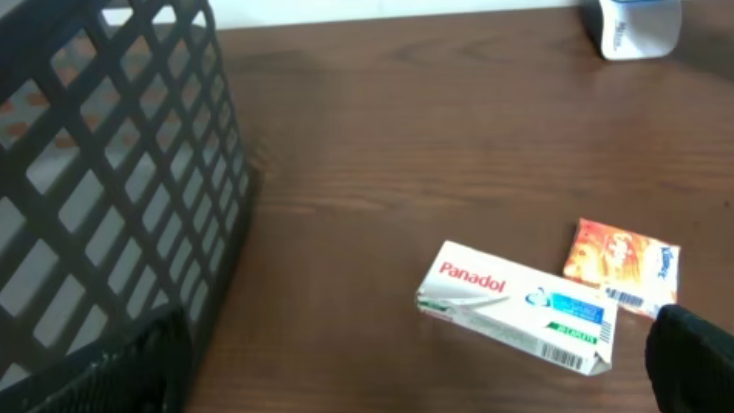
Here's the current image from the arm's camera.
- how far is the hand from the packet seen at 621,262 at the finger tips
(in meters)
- Roughly 0.294 m.
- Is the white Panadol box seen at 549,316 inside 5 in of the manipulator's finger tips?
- No.
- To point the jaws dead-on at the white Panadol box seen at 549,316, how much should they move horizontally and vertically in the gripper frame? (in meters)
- Right 0.086 m / down 0.167 m.
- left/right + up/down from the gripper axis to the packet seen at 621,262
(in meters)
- Right 0.142 m / down 0.149 m.
